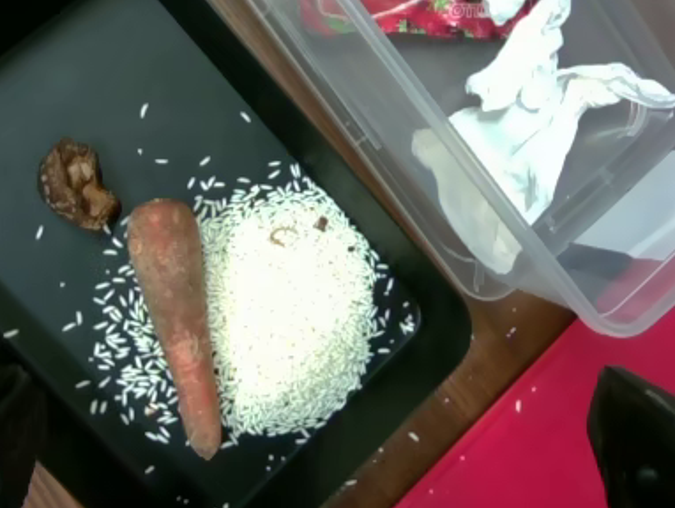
Q: How far does the small brown food scrap at column 76, row 183 sit from the gripper fingertips?
a. 20.5 cm
b. 10.0 cm
A: a
Q: the 3d offset from hand to the small red wrapper at column 394, row 2 in hand frame
a. 4.3 cm left; 2.9 cm up; 24.8 cm forward
b. 4.3 cm left; 2.9 cm down; 24.8 cm forward
c. 4.3 cm right; 2.9 cm up; 24.8 cm forward
d. 4.3 cm right; 2.9 cm down; 24.8 cm forward
A: c
Q: Along the gripper's pointing direction, how far is the fingertip plane from the carrot-like stick at column 179, row 314?
a. 14.1 cm
b. 6.6 cm
A: a
Q: Left/right offset of the carrot-like stick at column 179, row 314 with respect to the end effector?
a. 6.2 cm right
b. 6.2 cm left
A: b
